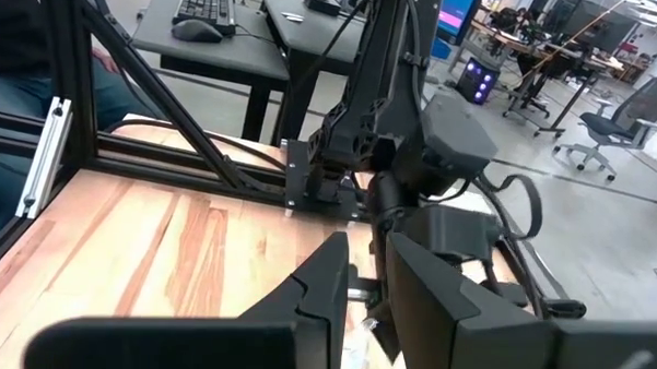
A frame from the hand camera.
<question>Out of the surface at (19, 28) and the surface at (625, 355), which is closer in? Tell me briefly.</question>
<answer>the surface at (625, 355)</answer>
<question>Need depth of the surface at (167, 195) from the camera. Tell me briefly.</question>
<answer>About 52.3 cm from the camera.</answer>
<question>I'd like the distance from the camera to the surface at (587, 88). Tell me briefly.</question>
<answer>Depth: 462.4 cm.</answer>
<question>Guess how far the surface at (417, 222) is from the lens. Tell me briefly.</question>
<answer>26.2 cm, roughly.</answer>
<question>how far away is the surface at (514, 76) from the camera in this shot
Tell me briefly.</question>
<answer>Depth: 483.4 cm.</answer>
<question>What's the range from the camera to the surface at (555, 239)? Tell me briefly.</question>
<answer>Estimated at 262.9 cm.</answer>
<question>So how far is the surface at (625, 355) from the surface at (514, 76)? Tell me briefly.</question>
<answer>It comes to 562.7 cm.</answer>
